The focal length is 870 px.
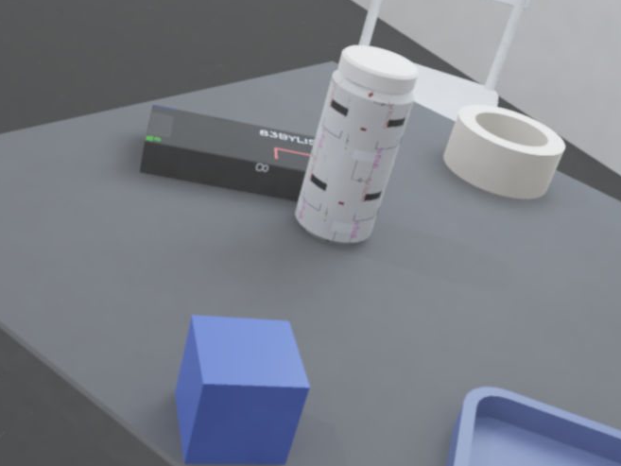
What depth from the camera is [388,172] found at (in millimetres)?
655

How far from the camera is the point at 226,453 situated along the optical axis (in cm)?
44.8

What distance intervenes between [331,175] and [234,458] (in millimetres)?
256

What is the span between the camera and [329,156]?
25.22 inches

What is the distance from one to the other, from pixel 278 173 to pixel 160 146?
0.10 meters

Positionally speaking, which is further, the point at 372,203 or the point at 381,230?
the point at 381,230

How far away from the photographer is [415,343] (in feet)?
1.93

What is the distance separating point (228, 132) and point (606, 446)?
38.9 centimetres

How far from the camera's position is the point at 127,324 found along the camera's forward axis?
530 mm

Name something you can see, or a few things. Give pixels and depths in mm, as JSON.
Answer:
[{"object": "jar", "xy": [356, 144], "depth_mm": 628}, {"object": "block", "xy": [239, 391], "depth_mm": 427}, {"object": "box", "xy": [225, 153], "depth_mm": 698}]

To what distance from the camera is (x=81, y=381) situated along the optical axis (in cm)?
47.9

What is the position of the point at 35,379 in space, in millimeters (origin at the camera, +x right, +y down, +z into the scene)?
(-156, 83, 497)

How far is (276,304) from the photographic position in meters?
0.59

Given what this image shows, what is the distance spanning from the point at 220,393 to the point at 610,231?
52.4 centimetres

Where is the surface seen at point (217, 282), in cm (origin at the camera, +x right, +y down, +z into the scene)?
(-6.3, 3.3, 59.3)

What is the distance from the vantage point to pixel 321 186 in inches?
25.68

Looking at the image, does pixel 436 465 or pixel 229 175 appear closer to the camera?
pixel 436 465
